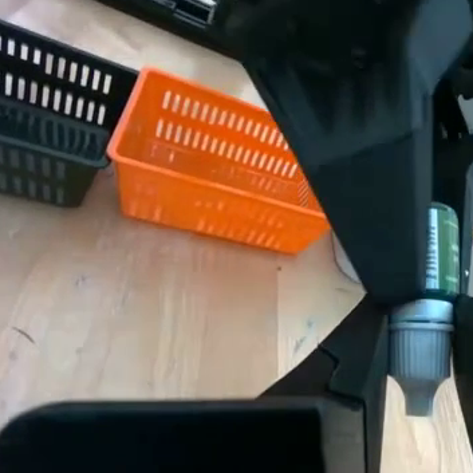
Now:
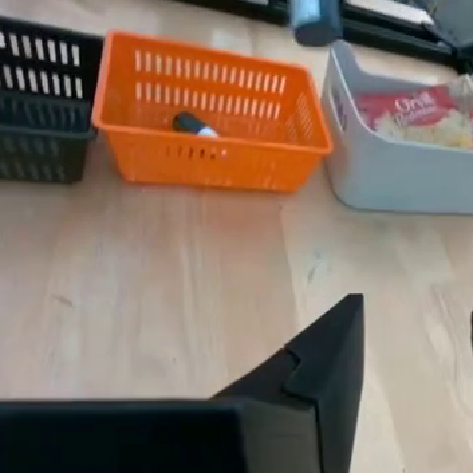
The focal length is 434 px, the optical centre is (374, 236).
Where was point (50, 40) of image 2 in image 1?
[85, 66]
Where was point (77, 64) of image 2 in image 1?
[105, 93]
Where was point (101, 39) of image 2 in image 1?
[136, 74]
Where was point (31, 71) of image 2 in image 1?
[58, 91]
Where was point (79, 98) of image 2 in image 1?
[99, 124]
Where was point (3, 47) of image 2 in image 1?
[37, 64]
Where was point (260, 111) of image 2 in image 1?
[276, 168]
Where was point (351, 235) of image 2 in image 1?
[347, 308]
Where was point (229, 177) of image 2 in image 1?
[233, 228]
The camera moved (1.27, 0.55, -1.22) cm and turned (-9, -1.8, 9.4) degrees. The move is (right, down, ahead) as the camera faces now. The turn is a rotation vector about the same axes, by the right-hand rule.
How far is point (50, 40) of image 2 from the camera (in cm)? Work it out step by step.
Match in image 1: (85, 66)
Lens distortion: too large to triangulate
Estimated depth ~ 29.1 cm
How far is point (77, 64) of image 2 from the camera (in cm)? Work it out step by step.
Match in image 1: (105, 93)
Lens distortion: too large to triangulate
Estimated depth ~ 30.5 cm
